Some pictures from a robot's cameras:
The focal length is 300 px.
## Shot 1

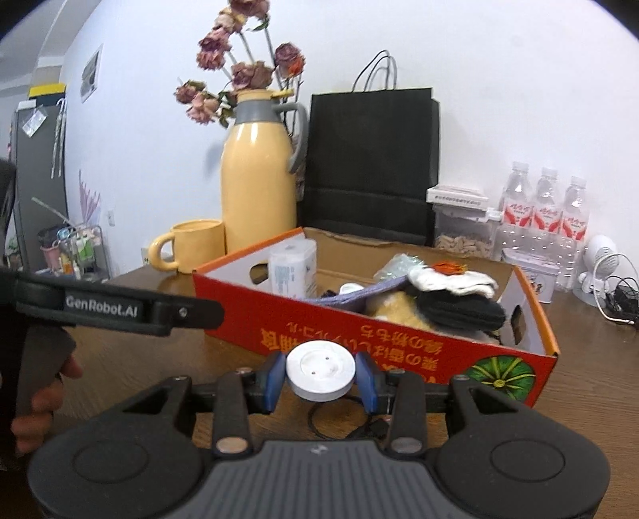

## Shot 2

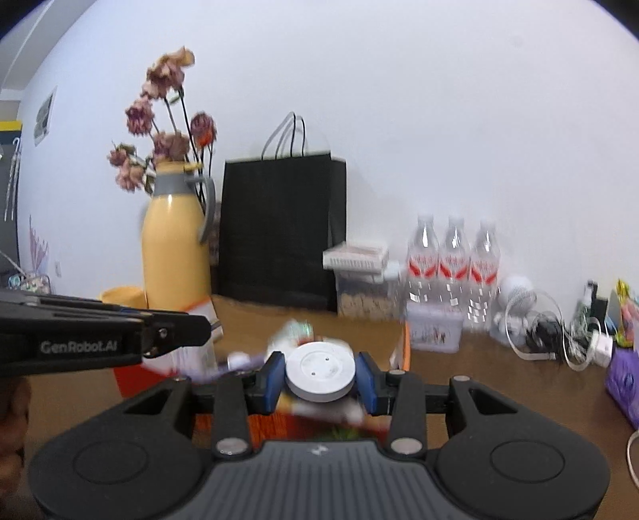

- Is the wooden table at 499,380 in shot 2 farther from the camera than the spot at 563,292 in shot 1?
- no
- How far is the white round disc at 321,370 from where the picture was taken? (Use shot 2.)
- 128 mm
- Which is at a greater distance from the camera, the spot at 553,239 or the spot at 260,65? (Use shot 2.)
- the spot at 260,65
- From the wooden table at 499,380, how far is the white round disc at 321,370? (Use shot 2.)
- 380 mm
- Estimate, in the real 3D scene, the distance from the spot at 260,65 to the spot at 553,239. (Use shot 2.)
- 810 mm
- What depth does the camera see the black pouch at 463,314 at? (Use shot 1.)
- 201 mm
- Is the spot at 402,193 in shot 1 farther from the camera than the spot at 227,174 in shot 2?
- no
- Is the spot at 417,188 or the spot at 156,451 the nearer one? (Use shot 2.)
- the spot at 156,451
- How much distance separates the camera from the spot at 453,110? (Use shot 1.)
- 479 mm
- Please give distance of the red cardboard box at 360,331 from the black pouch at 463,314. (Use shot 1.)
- 79 mm
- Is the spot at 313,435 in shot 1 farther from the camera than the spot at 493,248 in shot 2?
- no
